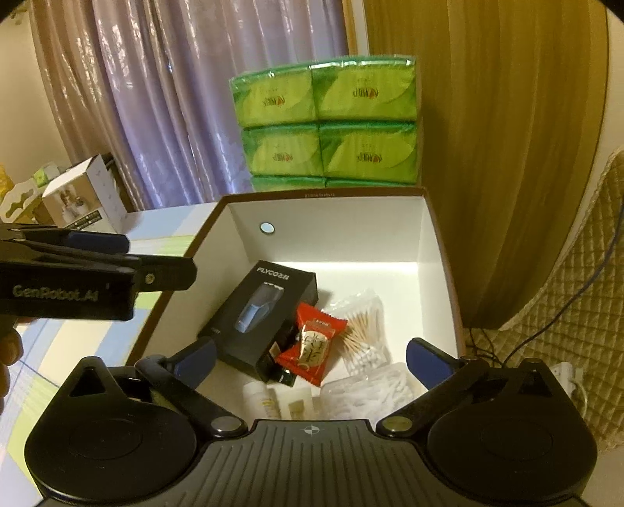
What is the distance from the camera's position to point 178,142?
4.143 feet

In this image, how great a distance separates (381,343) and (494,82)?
452 mm

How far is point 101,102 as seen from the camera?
1067mm

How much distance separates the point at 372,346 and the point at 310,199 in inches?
7.02

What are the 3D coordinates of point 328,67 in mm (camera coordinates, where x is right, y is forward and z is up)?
(23, 306, 257)

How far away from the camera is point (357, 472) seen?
0.142 ft

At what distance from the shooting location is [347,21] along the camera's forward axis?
1.873ft

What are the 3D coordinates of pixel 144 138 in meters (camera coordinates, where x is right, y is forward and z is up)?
(-0.893, 1.272, 0.709)

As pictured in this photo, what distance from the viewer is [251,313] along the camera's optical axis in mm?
305

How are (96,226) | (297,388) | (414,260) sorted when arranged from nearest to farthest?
(297,388) < (414,260) < (96,226)

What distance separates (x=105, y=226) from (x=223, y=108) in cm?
94.8

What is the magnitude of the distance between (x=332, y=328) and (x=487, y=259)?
1.685ft

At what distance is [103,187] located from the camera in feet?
1.70

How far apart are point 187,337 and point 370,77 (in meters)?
0.36

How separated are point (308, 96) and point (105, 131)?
1527 mm

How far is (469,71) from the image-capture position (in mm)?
335

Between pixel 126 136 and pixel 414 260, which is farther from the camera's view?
pixel 126 136

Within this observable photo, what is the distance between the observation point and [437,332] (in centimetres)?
23.8

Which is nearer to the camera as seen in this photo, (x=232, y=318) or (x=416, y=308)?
(x=232, y=318)

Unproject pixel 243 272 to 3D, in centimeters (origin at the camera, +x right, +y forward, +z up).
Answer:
(-9.6, 41.1, -0.3)

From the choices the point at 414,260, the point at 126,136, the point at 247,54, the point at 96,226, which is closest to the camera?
the point at 414,260

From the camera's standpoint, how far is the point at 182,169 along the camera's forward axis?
1.38 m

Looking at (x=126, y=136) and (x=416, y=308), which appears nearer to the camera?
(x=416, y=308)
